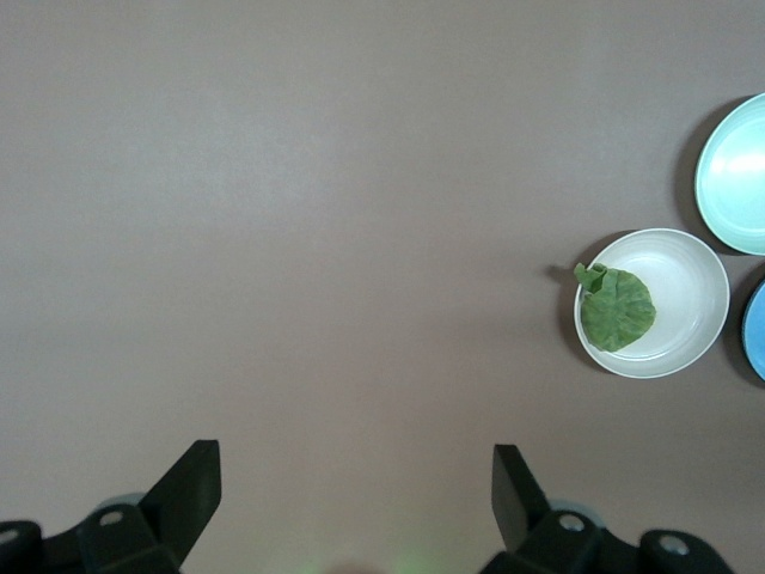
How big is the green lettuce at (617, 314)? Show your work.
Physical size ≈ 10.9 cm
Opposite edges: (611, 269), (623, 347)
Apparent size = √((623 - 611)² + (347 - 269)²) = 79 px
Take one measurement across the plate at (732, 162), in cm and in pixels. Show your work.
Physical size ≈ 15.9 cm
Opposite edges: (730, 114), (730, 245)
Apparent size = 245 - 114 = 131 px
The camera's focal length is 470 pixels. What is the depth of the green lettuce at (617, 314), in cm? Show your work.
Depth = focal length · physical size / apparent size = 470 · 10.9 / 79 = 64.8 cm
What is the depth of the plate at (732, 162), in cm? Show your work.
Depth = focal length · physical size / apparent size = 470 · 15.9 / 131 = 57.0 cm
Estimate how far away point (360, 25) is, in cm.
55.7
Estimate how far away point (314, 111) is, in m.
0.577
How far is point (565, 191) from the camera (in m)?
0.592
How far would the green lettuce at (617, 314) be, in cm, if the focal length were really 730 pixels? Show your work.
Depth = focal length · physical size / apparent size = 730 · 10.9 / 79 = 100.7 cm
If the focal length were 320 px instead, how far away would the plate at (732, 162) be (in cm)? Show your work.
Depth = focal length · physical size / apparent size = 320 · 15.9 / 131 = 38.8 cm
